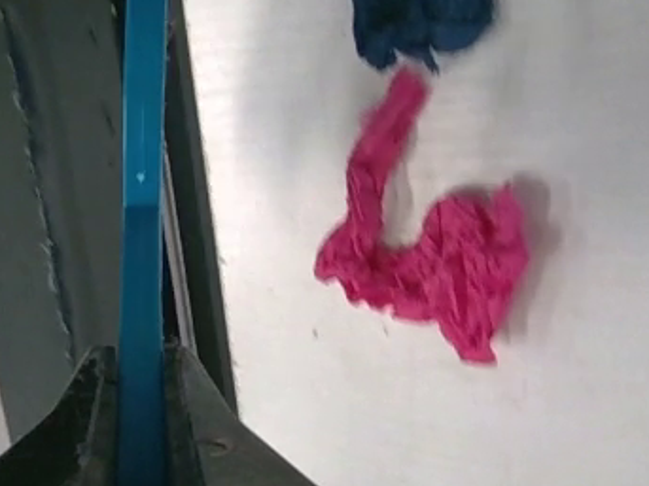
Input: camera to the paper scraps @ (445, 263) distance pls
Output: The camera is 27.0 centimetres from the paper scraps @ (445, 263).
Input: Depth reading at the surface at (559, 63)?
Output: 24.7 centimetres.
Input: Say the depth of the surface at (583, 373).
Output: The surface at (583, 373) sits about 27.1 centimetres away.
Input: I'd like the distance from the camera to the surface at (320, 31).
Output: I'd say 27.7 centimetres.
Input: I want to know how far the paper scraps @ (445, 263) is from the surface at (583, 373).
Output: It's about 5.3 centimetres.
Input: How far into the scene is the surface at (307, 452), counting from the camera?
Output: Maybe 33.4 centimetres.
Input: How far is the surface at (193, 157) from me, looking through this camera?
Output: Around 31.8 centimetres.
